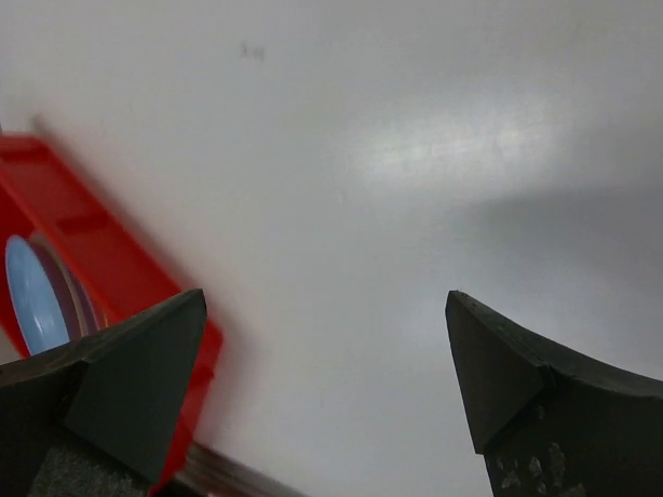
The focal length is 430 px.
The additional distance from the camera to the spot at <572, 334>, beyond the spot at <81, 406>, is 134 mm.
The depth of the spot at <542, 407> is 77 mm.
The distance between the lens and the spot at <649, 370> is 197 mm.
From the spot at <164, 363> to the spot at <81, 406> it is 37 mm.
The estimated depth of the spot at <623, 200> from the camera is 187 mm.
